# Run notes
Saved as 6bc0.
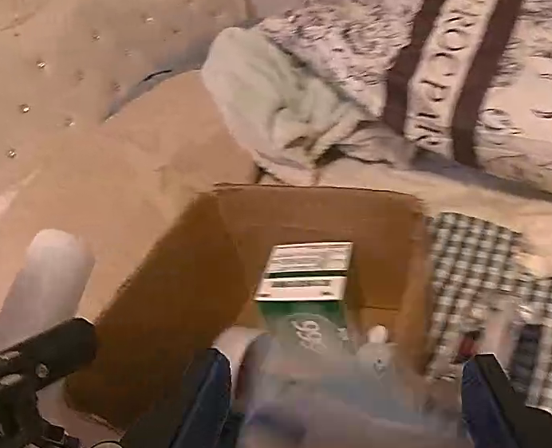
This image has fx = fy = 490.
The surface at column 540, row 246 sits 46 cm from the camera.
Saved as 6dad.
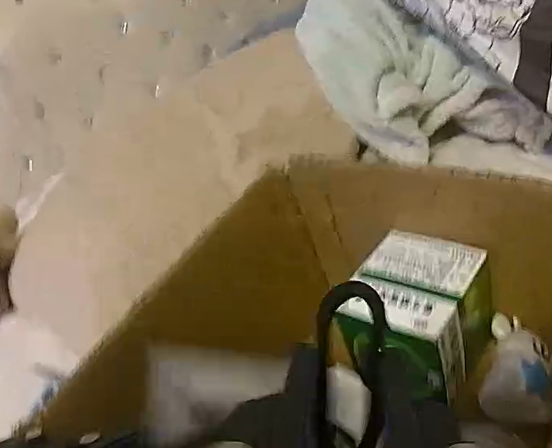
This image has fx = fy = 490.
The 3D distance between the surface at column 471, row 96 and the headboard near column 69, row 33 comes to 95 cm.
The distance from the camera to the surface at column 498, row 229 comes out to 28 cm.
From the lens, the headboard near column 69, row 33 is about 106 cm away.
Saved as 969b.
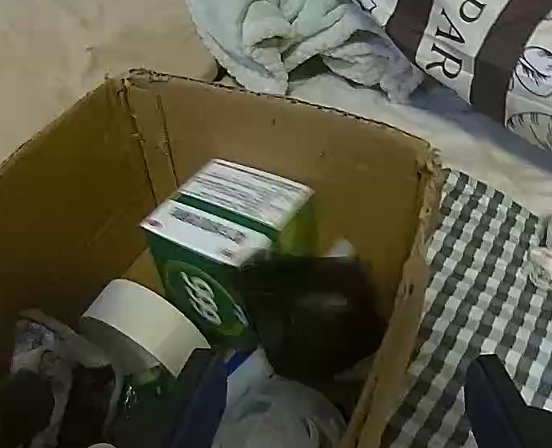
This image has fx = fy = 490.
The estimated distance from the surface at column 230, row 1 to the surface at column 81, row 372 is 45 cm.
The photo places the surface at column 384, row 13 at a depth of 44 cm.
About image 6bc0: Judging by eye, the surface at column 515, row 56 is 51 cm from the camera.
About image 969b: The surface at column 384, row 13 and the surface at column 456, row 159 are 17 cm apart.
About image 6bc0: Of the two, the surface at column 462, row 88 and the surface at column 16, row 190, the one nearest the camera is the surface at column 462, row 88.
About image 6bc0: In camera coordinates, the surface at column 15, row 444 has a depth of 11 cm.
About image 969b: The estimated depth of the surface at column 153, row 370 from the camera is 26 cm.
